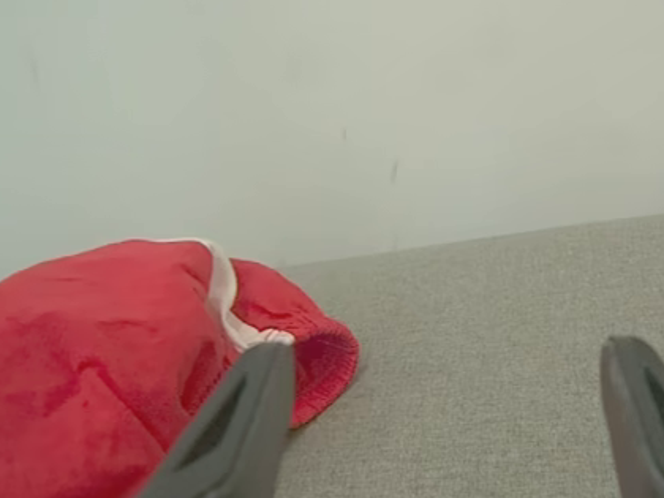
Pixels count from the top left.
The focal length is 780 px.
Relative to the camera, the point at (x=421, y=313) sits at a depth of 40.2 centimeters.
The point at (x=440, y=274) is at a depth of 44.3 centimeters.
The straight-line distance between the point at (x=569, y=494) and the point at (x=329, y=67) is 43.9 centimeters.
